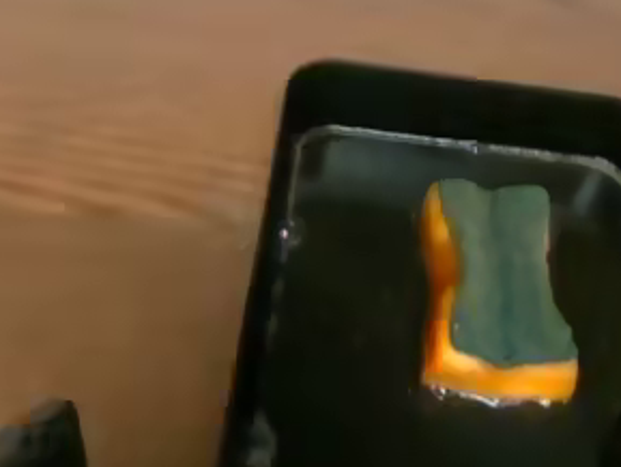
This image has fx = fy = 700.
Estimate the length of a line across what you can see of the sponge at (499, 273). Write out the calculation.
Real span: about 8.8 cm
Endpoints: (499, 190), (499, 399)
Apparent span = 399 - 190 = 209 px
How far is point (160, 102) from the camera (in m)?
0.361
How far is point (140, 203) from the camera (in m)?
0.312
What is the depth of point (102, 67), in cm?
37.4
